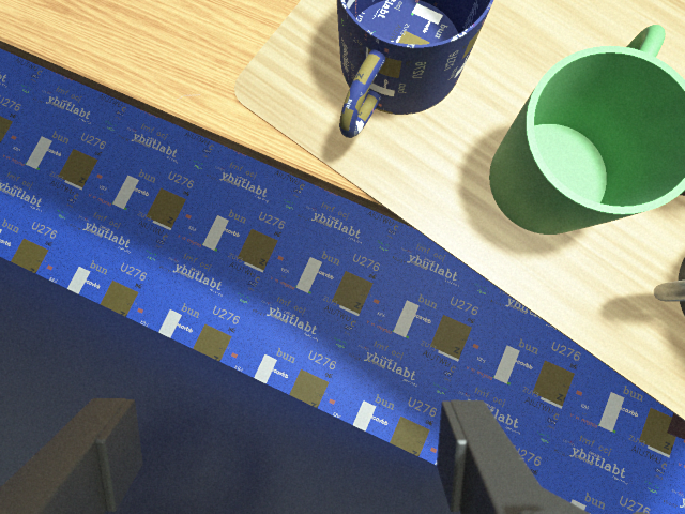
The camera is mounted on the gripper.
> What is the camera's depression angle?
about 82 deg
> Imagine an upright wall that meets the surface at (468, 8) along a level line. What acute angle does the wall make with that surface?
about 1 deg
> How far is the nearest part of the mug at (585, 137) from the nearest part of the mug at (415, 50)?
about 4.4 centimetres
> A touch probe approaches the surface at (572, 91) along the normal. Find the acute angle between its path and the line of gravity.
about 86 deg
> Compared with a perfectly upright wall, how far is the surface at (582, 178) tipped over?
about 90 deg
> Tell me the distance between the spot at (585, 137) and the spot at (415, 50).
about 14.1 centimetres
